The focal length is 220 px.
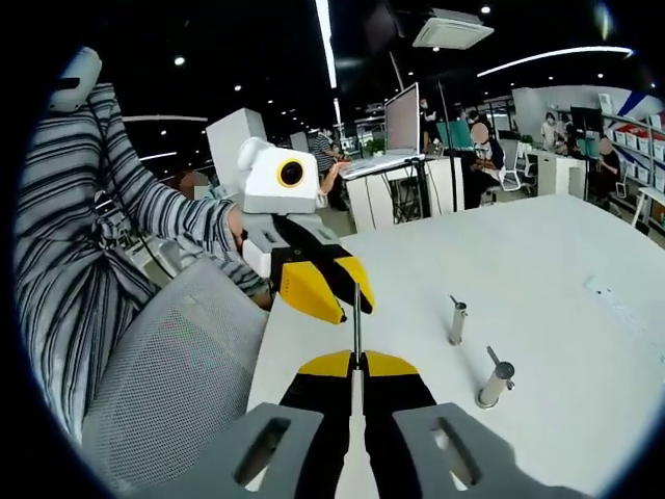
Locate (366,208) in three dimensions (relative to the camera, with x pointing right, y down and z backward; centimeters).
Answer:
(20.5, -47.3, -218.7)

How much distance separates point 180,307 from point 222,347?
0.282 ft

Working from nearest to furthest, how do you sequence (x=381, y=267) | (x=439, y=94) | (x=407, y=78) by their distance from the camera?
(x=381, y=267), (x=439, y=94), (x=407, y=78)

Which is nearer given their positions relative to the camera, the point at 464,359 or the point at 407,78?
the point at 464,359

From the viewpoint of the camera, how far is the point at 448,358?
222mm

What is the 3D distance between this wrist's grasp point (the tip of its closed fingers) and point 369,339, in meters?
0.167

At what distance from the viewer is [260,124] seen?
153.63 inches

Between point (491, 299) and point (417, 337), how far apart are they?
13.6 centimetres

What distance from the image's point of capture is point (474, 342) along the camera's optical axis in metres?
0.229

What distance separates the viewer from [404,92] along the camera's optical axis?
23.29 inches

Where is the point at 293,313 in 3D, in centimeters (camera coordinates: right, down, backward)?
(-9.0, 10.0, -36.5)

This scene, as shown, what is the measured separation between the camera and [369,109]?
13.398 feet

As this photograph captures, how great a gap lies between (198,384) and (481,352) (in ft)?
1.163

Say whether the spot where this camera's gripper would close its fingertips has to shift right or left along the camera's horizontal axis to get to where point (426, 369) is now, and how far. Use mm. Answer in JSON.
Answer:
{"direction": "right", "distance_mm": 89}

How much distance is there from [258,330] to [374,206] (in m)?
1.919

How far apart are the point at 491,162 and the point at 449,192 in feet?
2.301

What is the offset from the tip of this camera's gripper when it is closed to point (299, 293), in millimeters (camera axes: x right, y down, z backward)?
(-32, -39, -5)

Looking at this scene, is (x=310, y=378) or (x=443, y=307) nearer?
(x=310, y=378)

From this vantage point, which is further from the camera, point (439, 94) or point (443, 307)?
point (439, 94)

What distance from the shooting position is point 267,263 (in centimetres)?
14.7

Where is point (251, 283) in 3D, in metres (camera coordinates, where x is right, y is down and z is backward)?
(-0.388, 0.115, -0.850)

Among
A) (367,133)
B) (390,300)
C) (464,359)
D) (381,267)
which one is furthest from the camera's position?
(367,133)

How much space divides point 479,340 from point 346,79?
4675 millimetres

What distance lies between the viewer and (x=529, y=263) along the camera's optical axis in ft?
1.046

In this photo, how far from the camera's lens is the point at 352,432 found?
0.168 m

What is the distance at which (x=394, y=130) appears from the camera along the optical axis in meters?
0.751

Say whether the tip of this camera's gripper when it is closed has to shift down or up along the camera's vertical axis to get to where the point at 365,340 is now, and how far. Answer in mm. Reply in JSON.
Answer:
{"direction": "down", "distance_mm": 53}
